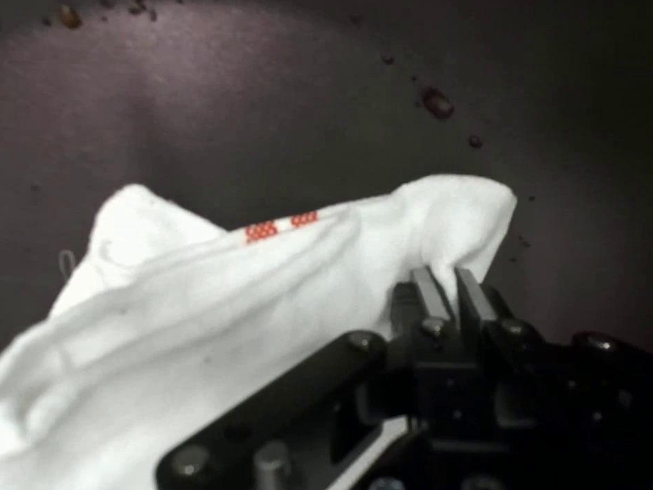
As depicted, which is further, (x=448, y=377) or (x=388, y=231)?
(x=388, y=231)

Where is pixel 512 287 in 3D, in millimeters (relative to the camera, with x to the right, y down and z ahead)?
(70, 16, 189)

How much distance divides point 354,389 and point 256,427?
2.6cm

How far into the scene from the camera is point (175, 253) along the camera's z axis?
0.158 meters

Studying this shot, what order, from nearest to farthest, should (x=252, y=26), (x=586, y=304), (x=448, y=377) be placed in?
(x=448, y=377) → (x=252, y=26) → (x=586, y=304)

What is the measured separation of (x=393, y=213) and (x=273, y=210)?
40mm

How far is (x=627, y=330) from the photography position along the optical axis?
17.9 cm

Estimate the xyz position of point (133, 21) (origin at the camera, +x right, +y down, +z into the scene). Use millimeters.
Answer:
(-55, -64, 148)

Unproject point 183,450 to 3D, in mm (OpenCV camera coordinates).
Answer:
(-25, 36, 89)

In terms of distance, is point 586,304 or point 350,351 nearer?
point 350,351

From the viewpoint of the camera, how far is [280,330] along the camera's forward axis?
165 millimetres

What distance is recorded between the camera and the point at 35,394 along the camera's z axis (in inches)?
5.92

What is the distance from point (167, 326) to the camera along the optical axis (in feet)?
0.520

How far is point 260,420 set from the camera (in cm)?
9.6

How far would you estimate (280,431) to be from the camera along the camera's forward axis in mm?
93

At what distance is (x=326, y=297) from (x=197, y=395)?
0.167ft

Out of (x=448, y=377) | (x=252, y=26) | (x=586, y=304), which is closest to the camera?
(x=448, y=377)

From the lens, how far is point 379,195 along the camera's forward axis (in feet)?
0.573

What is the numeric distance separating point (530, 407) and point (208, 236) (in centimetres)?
10.6

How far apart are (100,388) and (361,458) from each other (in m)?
0.083

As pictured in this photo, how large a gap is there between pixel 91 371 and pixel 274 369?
2.14 inches

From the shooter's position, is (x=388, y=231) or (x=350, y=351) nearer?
(x=350, y=351)

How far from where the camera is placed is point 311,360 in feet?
0.377
